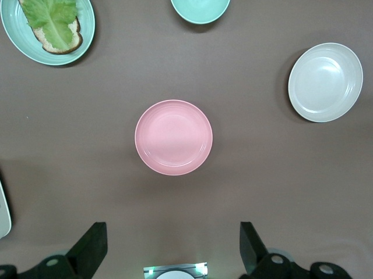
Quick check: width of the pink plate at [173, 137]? The pink plate at [173, 137] is approximately 198mm in width.
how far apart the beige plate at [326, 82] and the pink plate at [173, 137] Going straight from the beige plate at [326, 82] to the pink plate at [173, 137] covers 423mm.
